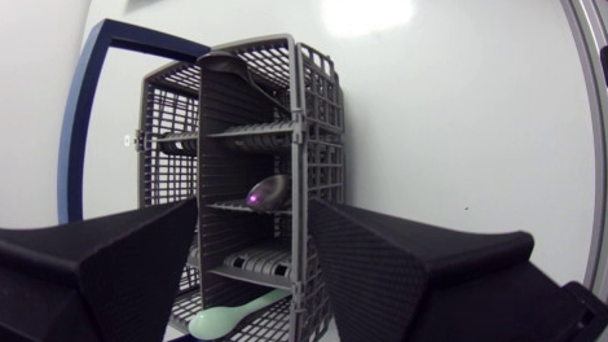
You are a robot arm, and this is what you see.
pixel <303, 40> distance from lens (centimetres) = 28.9
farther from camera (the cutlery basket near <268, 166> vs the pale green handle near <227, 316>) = cutlery basket
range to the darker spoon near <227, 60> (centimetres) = 18.4
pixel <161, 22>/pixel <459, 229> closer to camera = pixel <459, 229>
